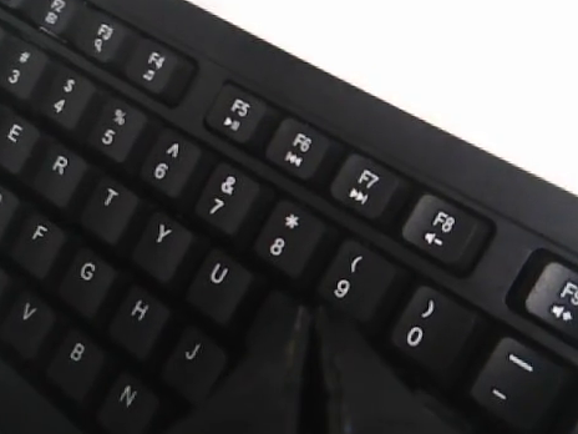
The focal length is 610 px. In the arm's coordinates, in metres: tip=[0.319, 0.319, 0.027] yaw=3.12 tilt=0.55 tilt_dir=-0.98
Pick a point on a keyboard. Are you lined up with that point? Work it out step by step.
Keyboard: pixel (131, 173)
Where the gripper would land: (335, 367)
Error right in the picture ≈ -0.058 m
Error up in the picture ≈ 0.046 m
Picture right, in the arm's axes = (cos(yaw), sin(yaw)) = (cos(3.12), sin(3.12)) = (-1.000, 0.022)
Picture up, in the arm's axes = (-sin(yaw), cos(yaw)) = (-0.022, -1.000)
Move = error right × picture right + error up × picture up = -0.058 × (-1.000, 0.022) + 0.046 × (-0.022, -1.000) = (0.057, -0.047) m
Target = tip + move = (0.319, 0.319) + (0.057, -0.047) = (0.376, 0.272) m
Length of the move = √(0.057² + (-0.047)²) = 0.074 m
Lined up (within 0.02 m)? 0.074 ≥ 0.02, so no
